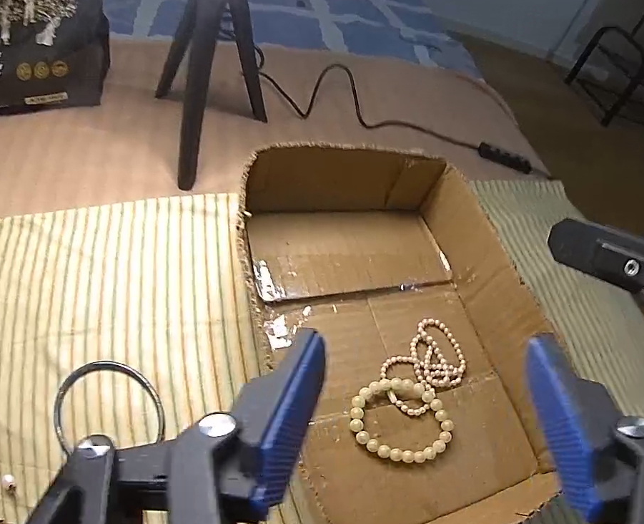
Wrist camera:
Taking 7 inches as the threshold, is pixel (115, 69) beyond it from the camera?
yes
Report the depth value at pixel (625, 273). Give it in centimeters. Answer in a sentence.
The depth of pixel (625, 273) is 12 centimeters.
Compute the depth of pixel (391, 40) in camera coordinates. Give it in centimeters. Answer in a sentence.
The camera sees pixel (391, 40) at a depth of 64 centimeters.
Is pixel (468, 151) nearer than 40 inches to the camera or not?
yes
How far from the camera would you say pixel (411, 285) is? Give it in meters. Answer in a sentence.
Measured from the camera, pixel (411, 285) is 0.32 meters away.
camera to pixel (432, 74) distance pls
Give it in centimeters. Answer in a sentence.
Looking through the camera, pixel (432, 74) is about 57 centimeters away.
